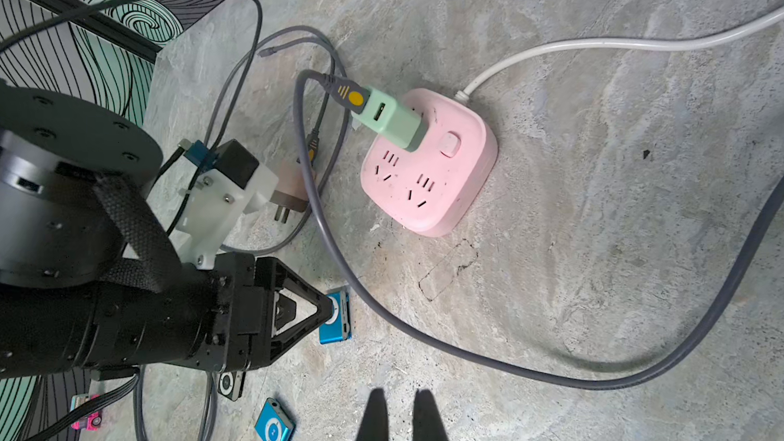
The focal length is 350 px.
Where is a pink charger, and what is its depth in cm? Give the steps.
Pixel: (424, 185)
Edge pixels: (394, 218), (463, 106)
Apparent size = √((463 - 394)² + (218 - 106)²) = 132 px
Actual size ≈ 9.8 cm
Depth = focal length × actual size / apparent size = 350 × 9.8 / 132 = 26.0 cm
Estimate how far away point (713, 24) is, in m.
0.223
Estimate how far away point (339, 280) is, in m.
0.334
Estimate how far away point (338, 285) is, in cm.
33.3
